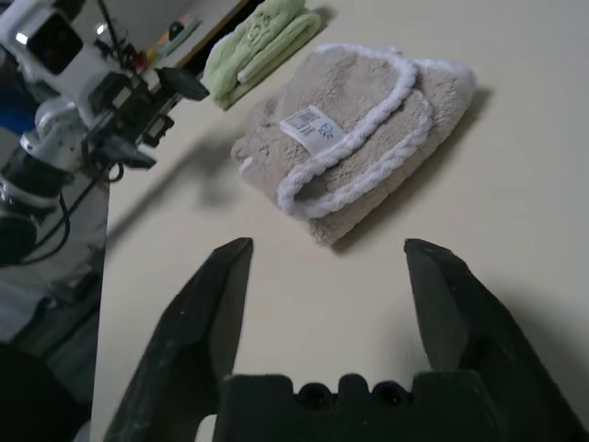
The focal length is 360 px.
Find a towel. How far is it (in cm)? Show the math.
Position in the image: (329, 145)
Opposite edges: (270, 199), (417, 59)
Span in the image = sqrt((417 - 270)**2 + (199 - 59)**2) = 203 px
Real span ~ 12.2 cm
Depth = focal length * real span / span in the image = 360 * 12.2 / 203 = 21.6 cm
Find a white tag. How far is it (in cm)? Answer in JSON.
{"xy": [309, 126], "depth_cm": 20.8}
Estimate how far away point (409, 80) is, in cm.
20.5
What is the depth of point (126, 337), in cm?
28.8
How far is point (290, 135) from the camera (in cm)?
20.9
